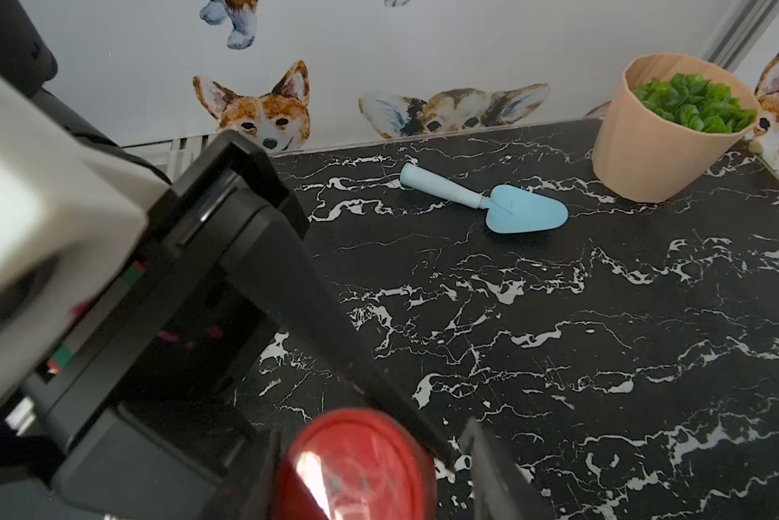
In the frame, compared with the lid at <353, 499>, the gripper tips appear higher.
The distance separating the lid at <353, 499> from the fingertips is 1.7 cm.
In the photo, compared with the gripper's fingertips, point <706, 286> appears higher.
